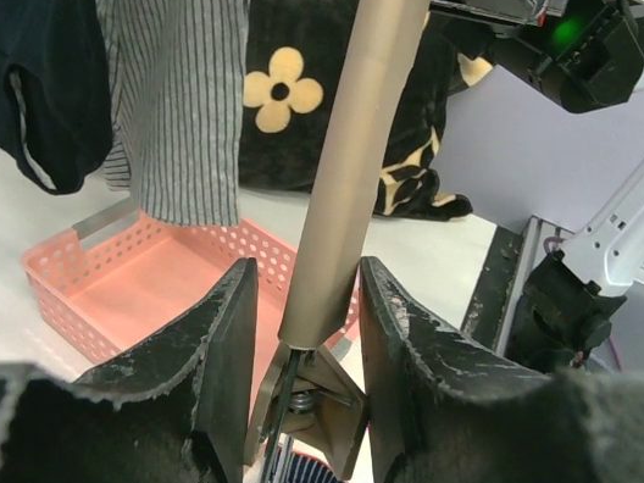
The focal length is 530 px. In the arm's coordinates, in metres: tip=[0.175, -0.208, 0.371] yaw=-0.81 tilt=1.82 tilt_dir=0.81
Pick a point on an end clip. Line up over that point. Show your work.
End clip: pixel (321, 388)
Going straight down, the gripper lands at: (308, 266)
Gap right in the picture ≈ 0.004 m
Gap up in the picture ≈ -0.035 m
Picture right, in the arm's axes = (cos(yaw), sin(yaw)) = (cos(-0.81), sin(-0.81)) = (0.689, -0.724)
Picture up, in the arm's axes = (-sin(yaw), cos(yaw)) = (0.724, 0.689)
Move = gap right · picture right + gap up · picture up = 0.004 · (0.689, -0.724) + (-0.035) · (0.724, 0.689) = (-0.023, -0.027) m
New position = tip + move = (0.175, -0.208) + (-0.023, -0.027) = (0.152, -0.235) m
Length of the move = √((-0.023)² + (-0.027)²) = 0.035 m
Lined up before the move (within 0.02 m)? 0.035 ≥ 0.02, so no
